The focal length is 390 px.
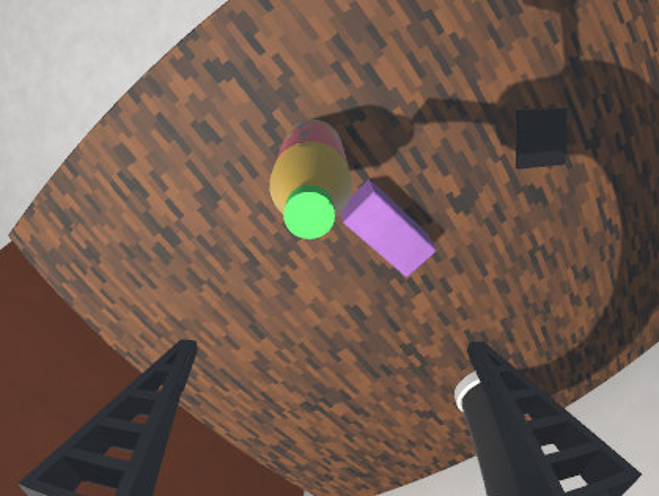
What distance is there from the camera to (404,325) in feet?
1.599

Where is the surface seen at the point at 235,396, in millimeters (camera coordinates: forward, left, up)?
(546, 138, -222)

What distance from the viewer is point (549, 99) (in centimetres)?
35.8

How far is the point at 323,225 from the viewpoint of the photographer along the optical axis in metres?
0.232

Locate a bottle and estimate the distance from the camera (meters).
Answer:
(310,172), 0.245 meters

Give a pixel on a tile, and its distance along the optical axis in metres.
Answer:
(540, 137), 0.372 metres

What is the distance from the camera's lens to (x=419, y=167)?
0.392 meters

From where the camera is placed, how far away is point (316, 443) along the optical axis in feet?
1.988

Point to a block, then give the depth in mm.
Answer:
[387, 229], 377 mm

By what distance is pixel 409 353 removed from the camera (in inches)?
20.13

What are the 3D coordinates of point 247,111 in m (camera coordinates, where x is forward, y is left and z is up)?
(0.360, 0.079, 0.133)

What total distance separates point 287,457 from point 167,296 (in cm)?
37.6

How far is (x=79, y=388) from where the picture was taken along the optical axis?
0.508 metres

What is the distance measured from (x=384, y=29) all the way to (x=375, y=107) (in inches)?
3.08

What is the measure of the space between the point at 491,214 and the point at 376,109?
0.178 metres

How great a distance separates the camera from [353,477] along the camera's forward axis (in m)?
0.668

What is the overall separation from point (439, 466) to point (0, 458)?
28.79 inches
